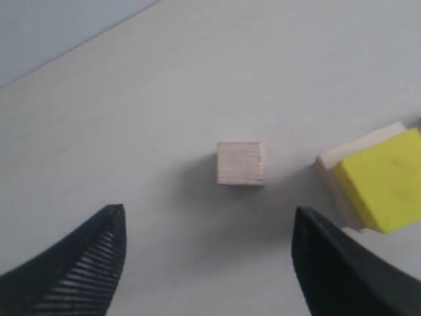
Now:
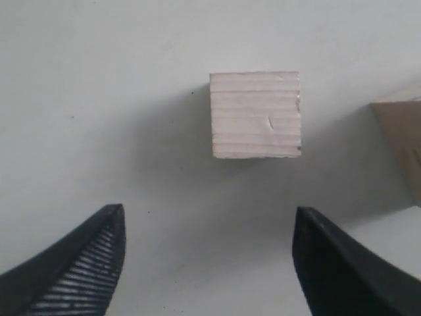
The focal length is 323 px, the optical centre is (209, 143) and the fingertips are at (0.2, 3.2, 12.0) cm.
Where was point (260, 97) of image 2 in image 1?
[241, 154]
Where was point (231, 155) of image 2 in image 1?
[227, 182]
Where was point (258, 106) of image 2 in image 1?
[240, 159]
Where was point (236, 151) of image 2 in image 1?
[229, 180]
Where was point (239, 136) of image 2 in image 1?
[231, 173]
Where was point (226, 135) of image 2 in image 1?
[224, 172]
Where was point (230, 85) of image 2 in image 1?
[227, 148]
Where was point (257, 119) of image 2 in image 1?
[240, 165]
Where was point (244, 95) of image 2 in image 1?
[233, 153]
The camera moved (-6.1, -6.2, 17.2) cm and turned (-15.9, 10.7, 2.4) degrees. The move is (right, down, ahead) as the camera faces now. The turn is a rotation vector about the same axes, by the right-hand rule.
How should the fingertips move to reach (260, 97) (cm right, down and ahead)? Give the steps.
In image 1: (241, 154)
Lens distortion: small
With the camera's turn undone = (241, 154) rotated by (15.9, -10.7, -2.4) degrees = (179, 62)
Disparity in x = 179 - 260 = -81 px
Pixels from centre = 179 - 209 = -30 px
Depth = (focal length * move right - pixels from centre * move ahead) / disparity = (323 * (-6.1) - (-30) * 17.2) / (-81) = (-1970.3 - (-516)) / (-81) = -1454.3 / (-81) = 18.0 cm
Right of the camera = (x - centre x) * depth / focal length = (260 - 209) * 18.0 / 323 = 2.8 cm
Down from the camera = (y - centre y) * depth / focal length = (97 - 143) * 18.0 / 323 = -2.6 cm
From the fingertips = (right, down, depth) - fingertips = (2.8, -2.6, 18.0) - (0.2, 3.2, 12.0) = (2.6, -5.8, 6.0) cm
Between the fingers? no
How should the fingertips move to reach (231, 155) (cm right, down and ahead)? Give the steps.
In image 1: (227, 182)
Lens distortion: small
With the camera's turn undone = (227, 182) rotated by (15.9, -10.7, -2.4) degrees = (166, 92)
Disparity in x = 166 - 231 = -65 px
Pixels from centre = 166 - 209 = -43 px
Depth = (focal length * move right - pixels from centre * move ahead) / disparity = (323 * (-6.1) - (-43) * 17.2) / (-65) = (-1970.3 - (-739.6)) / (-65) = -1230.7 / (-65) = 18.9 cm
Right of the camera = (x - centre x) * depth / focal length = (231 - 209) * 18.9 / 323 = 1.3 cm
Down from the camera = (y - centre y) * depth / focal length = (155 - 143) * 18.9 / 323 = 0.7 cm
From the fingertips = (right, down, depth) - fingertips = (1.3, 0.7, 18.9) - (0.2, 3.2, 12.0) = (1.1, -2.5, 6.9) cm
Between the fingers? no
